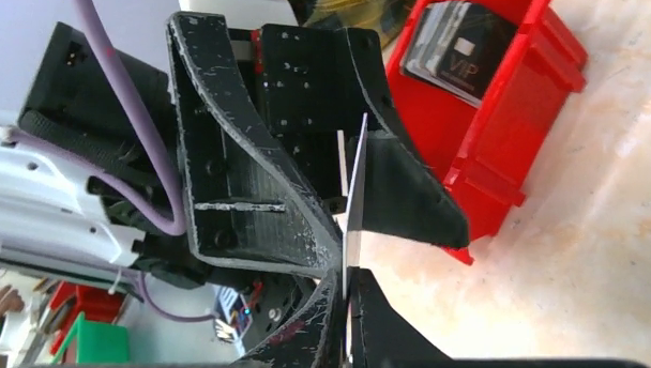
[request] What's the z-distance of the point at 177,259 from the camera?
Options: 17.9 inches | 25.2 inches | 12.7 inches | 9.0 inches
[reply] 17.9 inches
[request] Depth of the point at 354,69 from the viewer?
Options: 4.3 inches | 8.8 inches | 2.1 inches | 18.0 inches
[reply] 8.8 inches
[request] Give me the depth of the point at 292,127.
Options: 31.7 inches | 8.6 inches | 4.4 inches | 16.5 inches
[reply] 8.6 inches
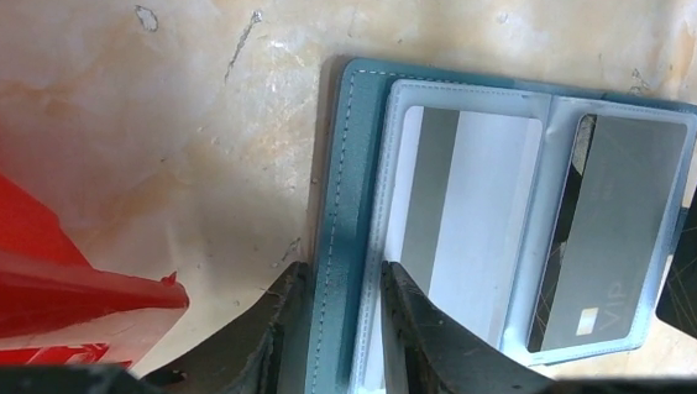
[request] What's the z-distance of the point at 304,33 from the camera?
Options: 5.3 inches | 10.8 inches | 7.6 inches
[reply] 5.3 inches
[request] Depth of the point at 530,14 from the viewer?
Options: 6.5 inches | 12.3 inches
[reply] 6.5 inches
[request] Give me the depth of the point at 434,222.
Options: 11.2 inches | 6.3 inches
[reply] 6.3 inches
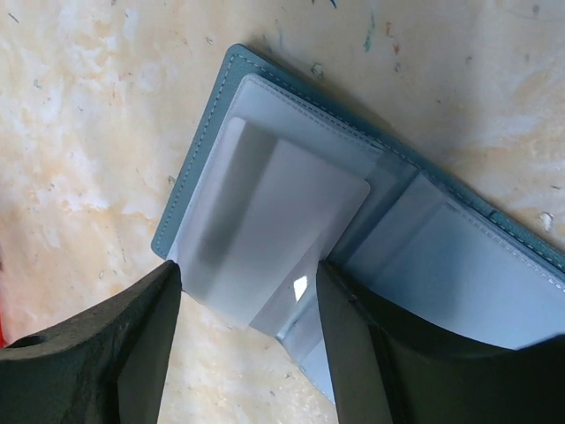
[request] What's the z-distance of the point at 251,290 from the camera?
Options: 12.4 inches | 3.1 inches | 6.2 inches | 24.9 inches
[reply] 6.2 inches
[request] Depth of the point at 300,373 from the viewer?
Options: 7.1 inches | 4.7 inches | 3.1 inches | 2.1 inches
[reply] 7.1 inches
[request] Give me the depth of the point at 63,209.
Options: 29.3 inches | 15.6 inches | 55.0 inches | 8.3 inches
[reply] 8.3 inches
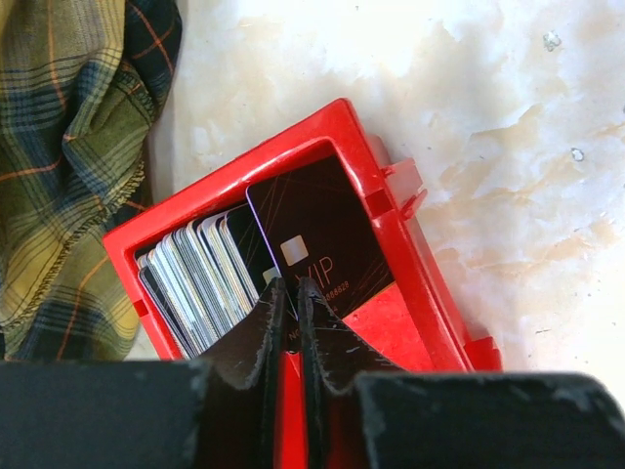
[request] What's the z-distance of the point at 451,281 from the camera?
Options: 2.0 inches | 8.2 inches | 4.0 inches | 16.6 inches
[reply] 8.2 inches
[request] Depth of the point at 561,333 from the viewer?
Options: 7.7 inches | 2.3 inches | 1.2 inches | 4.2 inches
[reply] 7.7 inches
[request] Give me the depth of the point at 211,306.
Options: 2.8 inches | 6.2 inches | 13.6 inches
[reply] 6.2 inches
